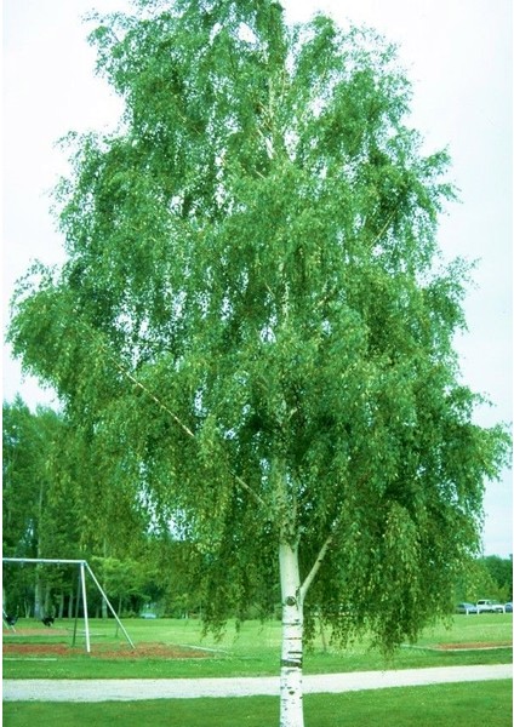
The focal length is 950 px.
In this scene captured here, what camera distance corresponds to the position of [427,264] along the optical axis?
14.7 m

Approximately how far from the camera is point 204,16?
599 inches

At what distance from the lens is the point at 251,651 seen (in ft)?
111

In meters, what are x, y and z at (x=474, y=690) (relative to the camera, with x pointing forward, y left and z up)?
(20.16, -4.63, -6.95)

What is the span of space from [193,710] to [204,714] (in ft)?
1.59

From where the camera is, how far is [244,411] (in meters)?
13.0

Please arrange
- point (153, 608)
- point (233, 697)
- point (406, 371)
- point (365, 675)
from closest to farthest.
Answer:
point (406, 371), point (233, 697), point (365, 675), point (153, 608)

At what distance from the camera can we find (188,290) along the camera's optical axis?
44.4 feet

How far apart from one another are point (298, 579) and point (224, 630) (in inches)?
85.2

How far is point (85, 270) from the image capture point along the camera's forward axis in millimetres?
14312

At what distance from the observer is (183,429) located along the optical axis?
43.0ft

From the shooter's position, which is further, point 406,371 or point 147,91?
point 147,91

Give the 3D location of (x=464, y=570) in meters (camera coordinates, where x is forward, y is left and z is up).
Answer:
(13.30, -2.92, -2.90)

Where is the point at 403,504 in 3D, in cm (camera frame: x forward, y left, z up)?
(1320, -204, -197)

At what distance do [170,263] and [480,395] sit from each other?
4.69 metres

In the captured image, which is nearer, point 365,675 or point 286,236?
point 286,236

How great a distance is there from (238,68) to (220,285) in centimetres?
371

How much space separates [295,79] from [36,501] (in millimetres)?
40453

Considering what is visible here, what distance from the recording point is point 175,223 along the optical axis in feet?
44.9

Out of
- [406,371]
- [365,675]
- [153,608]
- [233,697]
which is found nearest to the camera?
[406,371]

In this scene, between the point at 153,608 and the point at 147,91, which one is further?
the point at 153,608

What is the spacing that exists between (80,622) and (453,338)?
51612 mm

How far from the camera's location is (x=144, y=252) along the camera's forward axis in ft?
44.1
